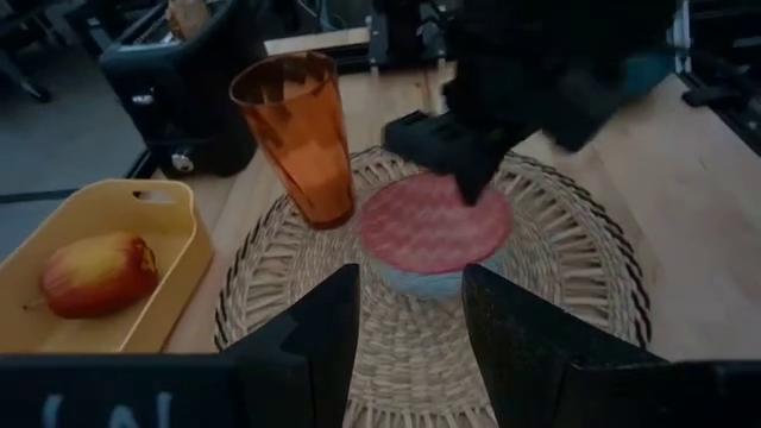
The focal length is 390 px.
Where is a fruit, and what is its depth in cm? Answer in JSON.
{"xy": [99, 274], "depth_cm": 33.9}
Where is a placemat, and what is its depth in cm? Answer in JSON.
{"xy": [566, 251], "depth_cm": 35.1}
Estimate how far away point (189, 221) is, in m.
0.40
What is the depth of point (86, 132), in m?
2.50
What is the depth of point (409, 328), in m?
0.32
